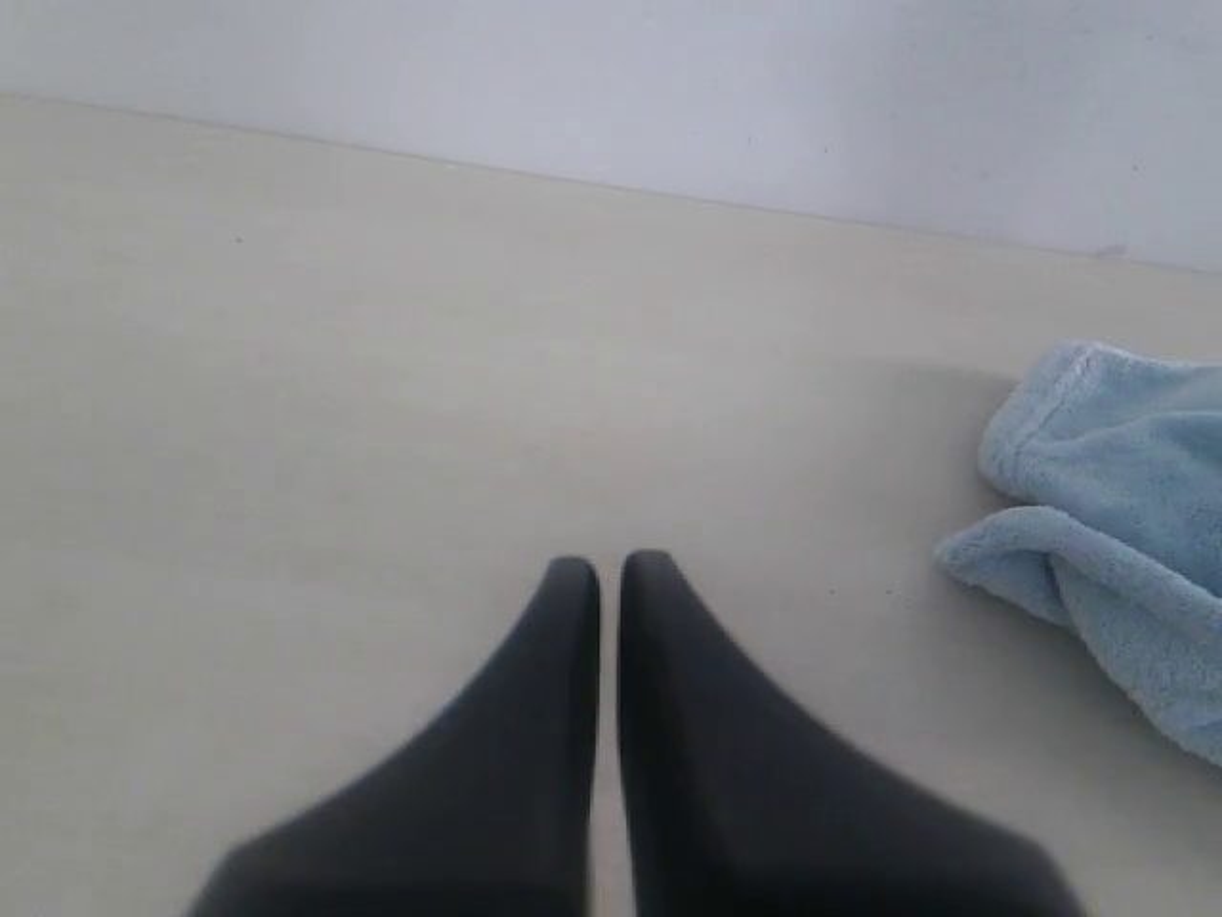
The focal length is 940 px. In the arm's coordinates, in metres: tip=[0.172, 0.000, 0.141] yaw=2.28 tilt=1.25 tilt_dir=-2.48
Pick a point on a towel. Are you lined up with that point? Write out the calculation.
Towel: pixel (1089, 562)
Going straight down, the gripper lands: below the image
Offset right in the image: about 0.184 m
Offset up in the image: about 0.150 m
Image right, in the arm's axes = (cos(yaw), sin(yaw)) = (cos(2.28), sin(2.28)) = (-0.651, 0.759)
Image up, in the arm's axes = (-sin(yaw), cos(yaw)) = (-0.759, -0.651)
Move = offset right * image right + offset up * image up = 0.184 * (-0.651, 0.759) + 0.150 * (-0.759, -0.651) = (-0.234, 0.042) m
Target = tip + move = (0.172, 0.000) + (-0.234, 0.042) = (-0.062, 0.042) m
Length of the move = sqrt((-0.234)^2 + 0.042^2) = 0.238 m
Lined up (within 0.02 m)? 0.238 >= 0.02, so no
